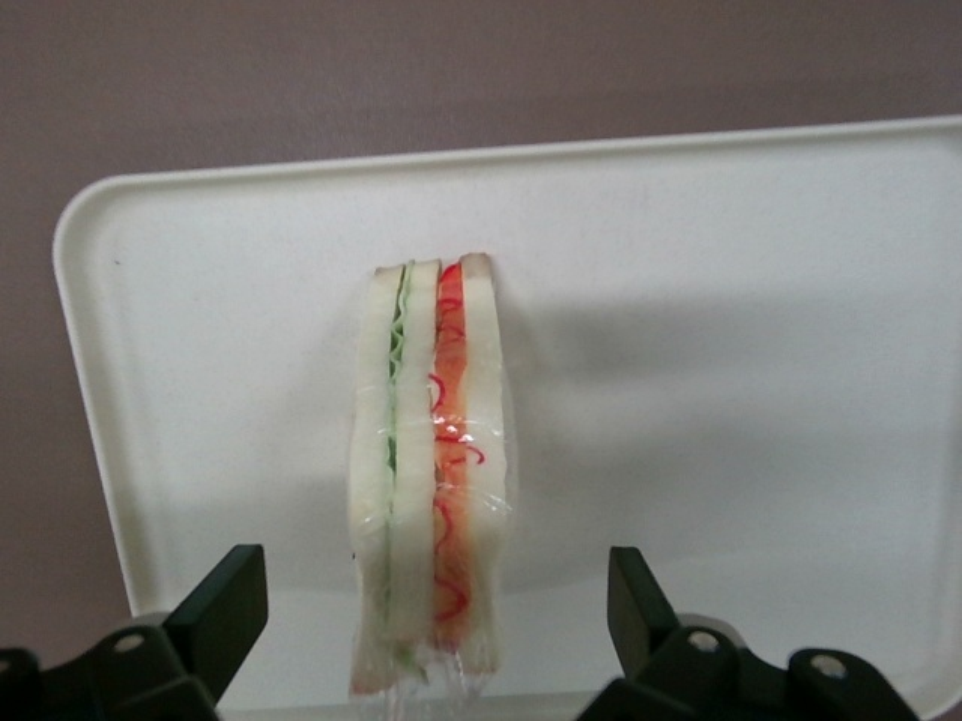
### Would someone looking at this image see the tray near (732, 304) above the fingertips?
yes

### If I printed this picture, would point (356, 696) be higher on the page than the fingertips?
no

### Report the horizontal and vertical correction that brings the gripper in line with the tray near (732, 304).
right: 11.4 cm / up: 6.5 cm

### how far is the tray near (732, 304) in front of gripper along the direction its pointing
8.5 cm

